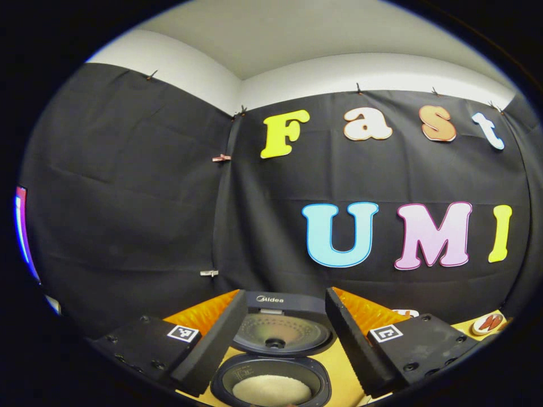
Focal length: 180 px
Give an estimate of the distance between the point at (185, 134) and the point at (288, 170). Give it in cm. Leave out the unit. 64.5
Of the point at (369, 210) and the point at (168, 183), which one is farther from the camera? point at (168, 183)
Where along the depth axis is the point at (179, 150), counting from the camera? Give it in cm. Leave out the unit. 85.3
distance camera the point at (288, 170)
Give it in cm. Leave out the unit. 90.6
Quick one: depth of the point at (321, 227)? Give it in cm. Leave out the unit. 74.5
